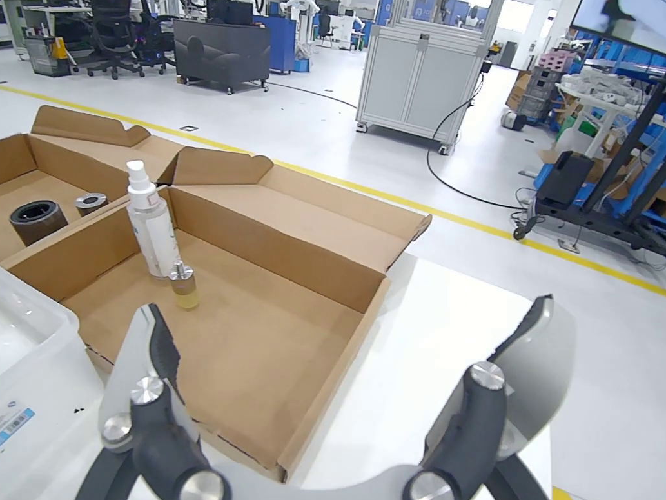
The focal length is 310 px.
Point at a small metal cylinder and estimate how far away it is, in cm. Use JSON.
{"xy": [91, 203], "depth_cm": 39.1}
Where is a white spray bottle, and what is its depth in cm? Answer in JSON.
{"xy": [149, 228], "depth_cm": 33.1}
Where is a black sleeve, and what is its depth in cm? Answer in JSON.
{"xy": [37, 220], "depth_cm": 32.8}
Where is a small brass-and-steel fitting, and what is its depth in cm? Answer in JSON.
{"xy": [185, 288], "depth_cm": 33.7}
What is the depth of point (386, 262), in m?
0.371
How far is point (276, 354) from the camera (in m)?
0.327
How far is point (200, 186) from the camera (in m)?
0.449
